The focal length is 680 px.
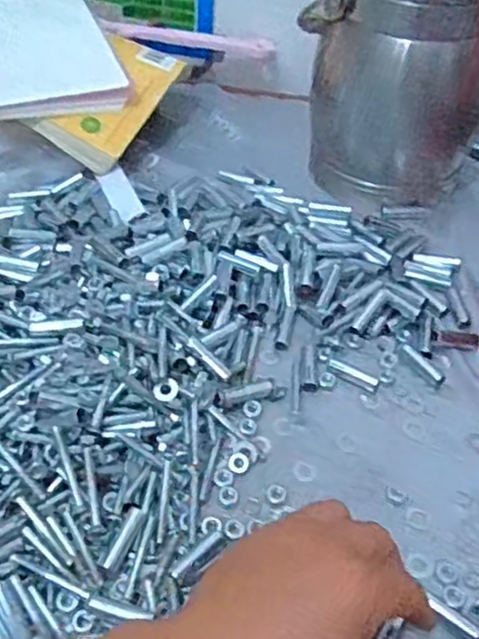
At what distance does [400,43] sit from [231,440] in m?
0.362

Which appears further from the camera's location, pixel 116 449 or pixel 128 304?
pixel 128 304

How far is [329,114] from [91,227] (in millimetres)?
241

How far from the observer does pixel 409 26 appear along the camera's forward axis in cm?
57.3

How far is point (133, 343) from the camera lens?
1.536 feet

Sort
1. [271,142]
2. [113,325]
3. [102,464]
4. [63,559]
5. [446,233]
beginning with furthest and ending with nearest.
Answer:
[271,142] → [446,233] → [113,325] → [102,464] → [63,559]

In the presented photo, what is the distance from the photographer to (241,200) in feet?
2.071

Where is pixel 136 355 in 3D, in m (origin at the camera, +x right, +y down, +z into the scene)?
(-0.072, 0.025, 0.464)

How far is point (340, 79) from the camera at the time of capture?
0.613m

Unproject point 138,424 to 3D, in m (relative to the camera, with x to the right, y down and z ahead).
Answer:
(-0.067, 0.070, 0.444)

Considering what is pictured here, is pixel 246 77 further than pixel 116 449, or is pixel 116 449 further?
pixel 246 77

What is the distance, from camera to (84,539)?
400mm

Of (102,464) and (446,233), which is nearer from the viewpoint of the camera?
(102,464)

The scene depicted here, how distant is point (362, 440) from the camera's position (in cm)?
47.6

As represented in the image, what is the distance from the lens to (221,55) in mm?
819

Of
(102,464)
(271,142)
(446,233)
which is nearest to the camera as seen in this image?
(102,464)

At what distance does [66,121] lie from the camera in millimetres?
649

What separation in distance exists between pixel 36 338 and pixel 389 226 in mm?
336

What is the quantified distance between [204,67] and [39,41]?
0.220 meters

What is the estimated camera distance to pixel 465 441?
47.8 cm

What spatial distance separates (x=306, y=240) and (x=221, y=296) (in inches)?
4.05

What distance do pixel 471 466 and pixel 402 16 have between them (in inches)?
14.18

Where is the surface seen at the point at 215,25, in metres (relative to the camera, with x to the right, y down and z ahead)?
(-0.029, -0.340, 0.798)
